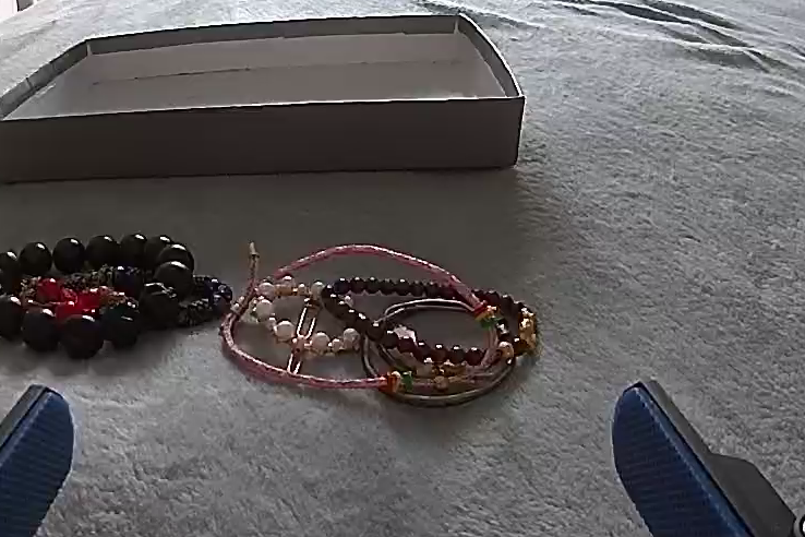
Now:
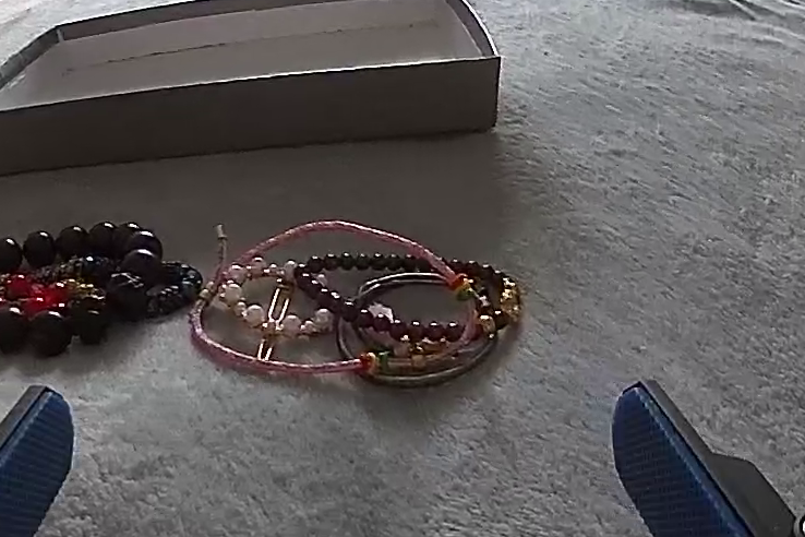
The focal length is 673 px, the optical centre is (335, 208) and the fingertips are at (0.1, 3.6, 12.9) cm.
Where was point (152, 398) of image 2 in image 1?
[184, 404]
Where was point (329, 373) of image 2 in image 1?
[355, 389]
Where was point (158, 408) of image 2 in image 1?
[191, 413]
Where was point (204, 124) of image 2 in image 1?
[231, 146]
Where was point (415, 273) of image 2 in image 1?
[438, 300]
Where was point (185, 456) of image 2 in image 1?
[218, 459]
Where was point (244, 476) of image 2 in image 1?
[275, 480]
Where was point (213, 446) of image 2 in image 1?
[244, 451]
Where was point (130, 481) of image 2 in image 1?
[164, 480]
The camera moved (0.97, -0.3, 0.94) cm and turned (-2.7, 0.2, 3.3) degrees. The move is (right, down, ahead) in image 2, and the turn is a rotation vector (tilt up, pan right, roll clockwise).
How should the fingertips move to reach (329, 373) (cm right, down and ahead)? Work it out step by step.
Match in image 1: (355, 389)
Lens distortion: small
Corrected for the turn = (355, 389) rotated by (2.7, -0.2, -3.3) degrees = (362, 354)
Parallax in x = 362 − 329 = 33 px
Pixels from centre = 362 − 335 = 27 px
Depth = (focal length × move right − pixels from centre × move ahead) / parallax = (673 × 0.97 − 27 × 0.94) / 33 = (652.81 − 25.38) / 33 = 627.43 / 33 = 19.0 cm
Right of the camera ≈ -0.1 cm
Down from the camera ≈ 4.8 cm
From the fingertips = (right, down, depth) − fingertips = (-0.1, 4.8, 19.0) − (0.1, 3.6, 12.9) = (-0.2, 1.2, 6.1) cm
Between the fingers? no
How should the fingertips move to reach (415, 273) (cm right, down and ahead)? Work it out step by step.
Match in image 1: (438, 300)
Lens distortion: small
Corrected for the turn = (438, 300) rotated by (2.7, -0.2, -3.3) degrees = (439, 262)
Parallax in x = 439 − 415 = 24 px
Pixels from centre = 439 − 335 = 104 px
Depth = (focal length × move right − pixels from centre × move ahead) / parallax = (673 × 0.97 − 104 × 0.94) / 24 = (652.81 − 97.76) / 24 = 555.05 / 24 = 23.1 cm
Right of the camera = (x − centre x) × depth / focal length = (415 − 335) × 23.1 / 673 = 2.7 cm
Down from the camera = (y − centre y) × depth / focal length = (273 − 208) × 23.1 / 673 = 2.2 cm
From the fingertips = (right, down, depth) − fingertips = (2.7, 2.2, 23.1) − (0.1, 3.6, 12.9) = (2.6, -1.4, 10.2) cm
Between the fingers? no
